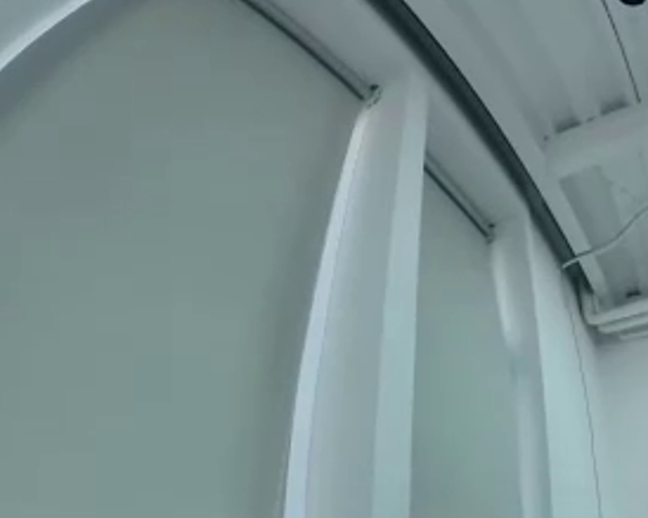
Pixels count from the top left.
<question>Let me know the depth of the surface at (398, 86). (in inches)</question>
<answer>43.5</answer>
<question>Checking: how far is the surface at (275, 88) from my camera right now? (in inches)</question>
<answer>36.4</answer>
<question>Which object has the greater depth, the surface at (339, 180) or the surface at (646, 344)?</question>
<answer>surface at (646, 344)</answer>
<question>what depth is the surface at (512, 396) at
(in inches)</question>
<answer>39.1</answer>
<question>What's the z-distance of the surface at (367, 119) from the camera? (in inches)</question>
<answer>43.8</answer>
<question>Need depth of the surface at (185, 157) from the camera. (in inches)</question>
<answer>27.0</answer>
<question>Based on this photo, what's the distance between the surface at (398, 86) and the surface at (185, 157)? (in inches)</question>
<answer>27.6</answer>
